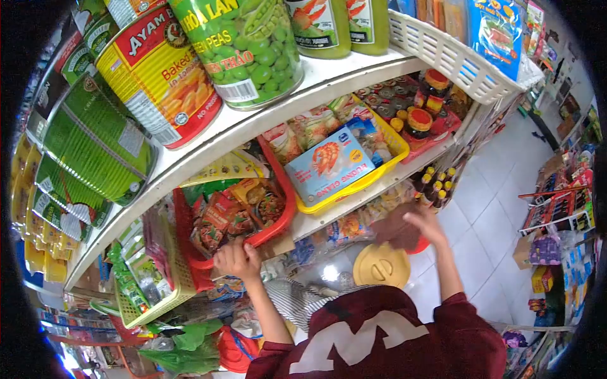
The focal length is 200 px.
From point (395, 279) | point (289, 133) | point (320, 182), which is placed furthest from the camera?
point (395, 279)

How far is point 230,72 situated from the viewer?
0.11 m

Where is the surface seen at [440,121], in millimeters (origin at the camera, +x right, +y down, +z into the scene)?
(393, -207, 468)

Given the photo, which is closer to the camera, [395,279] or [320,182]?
[320,182]

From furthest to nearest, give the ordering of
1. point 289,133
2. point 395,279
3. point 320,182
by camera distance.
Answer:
point 395,279, point 289,133, point 320,182

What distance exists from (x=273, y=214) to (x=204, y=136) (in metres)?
0.33

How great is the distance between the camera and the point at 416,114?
0.42m

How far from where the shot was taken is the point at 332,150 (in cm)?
41.6

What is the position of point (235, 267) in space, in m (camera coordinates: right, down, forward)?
(-0.141, 0.146, 0.332)

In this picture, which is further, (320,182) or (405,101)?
(405,101)

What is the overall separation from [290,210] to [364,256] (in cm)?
70.6

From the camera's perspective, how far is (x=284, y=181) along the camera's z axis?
1.360ft

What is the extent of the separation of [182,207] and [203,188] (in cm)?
8.5

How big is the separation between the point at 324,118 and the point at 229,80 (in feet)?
1.31

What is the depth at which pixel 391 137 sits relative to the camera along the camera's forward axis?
45.8cm

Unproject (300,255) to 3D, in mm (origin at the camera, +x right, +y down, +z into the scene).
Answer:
(-39, 251, 728)

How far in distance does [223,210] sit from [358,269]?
784 mm

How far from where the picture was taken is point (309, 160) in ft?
1.40

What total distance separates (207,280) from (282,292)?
1.131 feet

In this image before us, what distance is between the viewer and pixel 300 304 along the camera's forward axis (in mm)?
576

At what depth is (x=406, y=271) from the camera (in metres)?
0.93

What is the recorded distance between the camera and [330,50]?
0.16 meters
